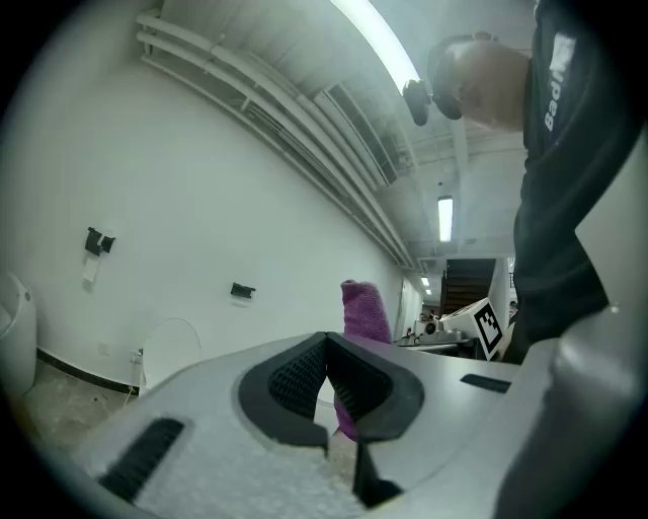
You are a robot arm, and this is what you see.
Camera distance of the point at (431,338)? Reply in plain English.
Estimated at 0.18 m.

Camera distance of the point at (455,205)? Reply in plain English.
Estimated at 1.82 m.

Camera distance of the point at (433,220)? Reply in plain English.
Estimated at 2.30 m.

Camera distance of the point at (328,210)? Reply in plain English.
Estimated at 2.01 m.

